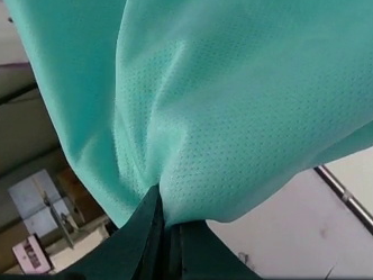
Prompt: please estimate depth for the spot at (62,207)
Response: 389.0 centimetres.

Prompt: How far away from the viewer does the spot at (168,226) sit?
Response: 11.7 centimetres.

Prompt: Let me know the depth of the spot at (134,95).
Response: 14.8 centimetres.

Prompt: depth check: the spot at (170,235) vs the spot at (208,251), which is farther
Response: The spot at (170,235).

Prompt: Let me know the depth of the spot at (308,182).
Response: 42.1 centimetres.

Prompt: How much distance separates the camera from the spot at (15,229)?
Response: 403.8 centimetres.

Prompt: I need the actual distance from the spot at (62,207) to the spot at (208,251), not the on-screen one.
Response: 400.0 centimetres.

